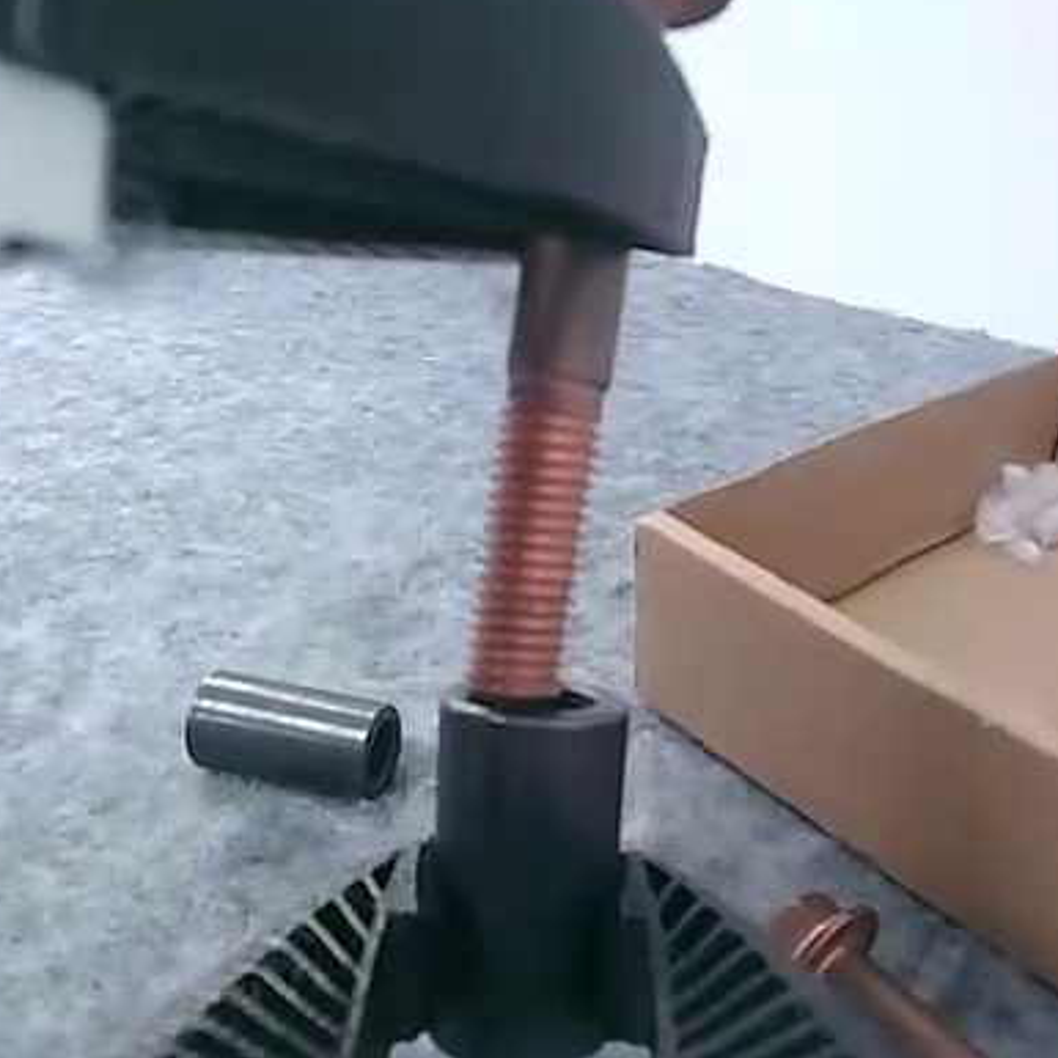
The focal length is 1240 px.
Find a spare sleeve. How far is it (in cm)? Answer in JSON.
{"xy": [298, 732], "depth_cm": 20.6}
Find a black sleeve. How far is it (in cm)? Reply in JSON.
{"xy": [531, 823], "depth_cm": 11.4}
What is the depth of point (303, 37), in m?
0.065
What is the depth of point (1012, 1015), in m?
0.180
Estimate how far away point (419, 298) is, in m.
0.423
